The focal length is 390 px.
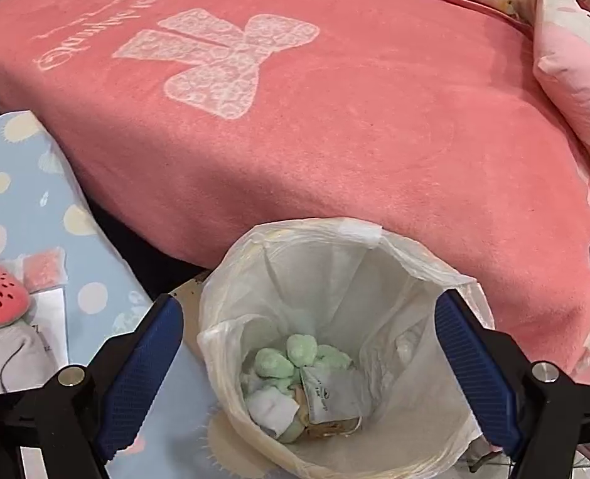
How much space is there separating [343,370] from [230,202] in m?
0.26

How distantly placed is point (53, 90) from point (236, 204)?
29.3 cm

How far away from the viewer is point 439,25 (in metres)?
0.62

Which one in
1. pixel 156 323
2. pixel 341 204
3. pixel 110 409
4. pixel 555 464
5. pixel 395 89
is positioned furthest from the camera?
pixel 395 89

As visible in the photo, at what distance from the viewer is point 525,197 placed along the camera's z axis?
0.40 meters

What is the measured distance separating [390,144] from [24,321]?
41.0 centimetres

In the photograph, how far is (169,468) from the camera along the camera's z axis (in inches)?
9.57

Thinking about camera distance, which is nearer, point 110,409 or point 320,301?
point 110,409

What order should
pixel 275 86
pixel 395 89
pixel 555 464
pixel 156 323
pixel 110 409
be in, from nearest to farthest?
pixel 555 464, pixel 110 409, pixel 156 323, pixel 275 86, pixel 395 89

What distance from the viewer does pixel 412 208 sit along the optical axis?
0.37 m

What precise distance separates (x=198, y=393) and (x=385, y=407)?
0.862ft

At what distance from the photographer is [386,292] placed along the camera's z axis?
1.365 ft

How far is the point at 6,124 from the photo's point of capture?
395 millimetres

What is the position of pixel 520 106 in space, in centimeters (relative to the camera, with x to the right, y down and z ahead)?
(35.1, -19.8, 50.2)

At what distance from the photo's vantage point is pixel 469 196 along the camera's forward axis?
0.39m

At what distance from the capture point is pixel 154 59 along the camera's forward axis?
1.406 ft

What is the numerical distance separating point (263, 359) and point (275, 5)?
55.1 centimetres

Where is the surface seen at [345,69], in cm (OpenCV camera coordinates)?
(6.8, -22.8, 48.3)

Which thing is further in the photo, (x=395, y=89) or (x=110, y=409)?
(x=395, y=89)

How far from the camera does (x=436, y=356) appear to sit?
0.37 m

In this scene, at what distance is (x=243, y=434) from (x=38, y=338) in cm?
17.2

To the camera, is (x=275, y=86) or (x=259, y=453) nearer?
(x=259, y=453)

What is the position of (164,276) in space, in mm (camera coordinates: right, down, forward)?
(-205, 61, 583)
